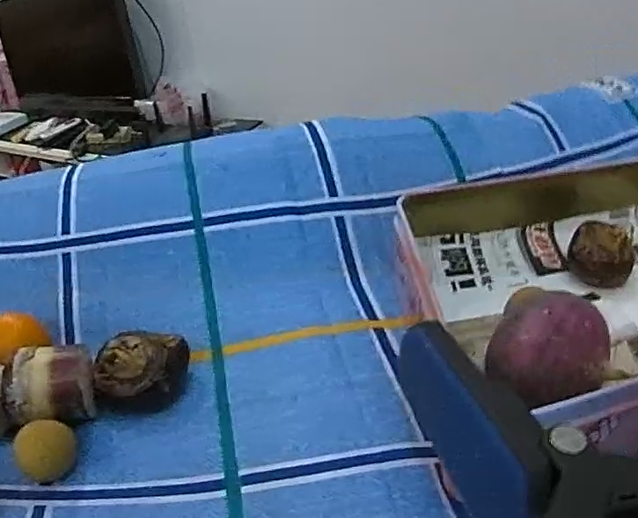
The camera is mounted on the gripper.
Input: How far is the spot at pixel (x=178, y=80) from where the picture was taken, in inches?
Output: 65.4in.
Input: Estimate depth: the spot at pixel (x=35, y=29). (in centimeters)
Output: 164.4cm.
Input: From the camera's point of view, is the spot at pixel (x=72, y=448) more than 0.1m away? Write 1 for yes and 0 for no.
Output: 1
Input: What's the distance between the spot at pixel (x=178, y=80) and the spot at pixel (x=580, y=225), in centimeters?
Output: 161.6cm.
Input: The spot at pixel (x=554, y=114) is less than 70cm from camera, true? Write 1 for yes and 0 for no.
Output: 1
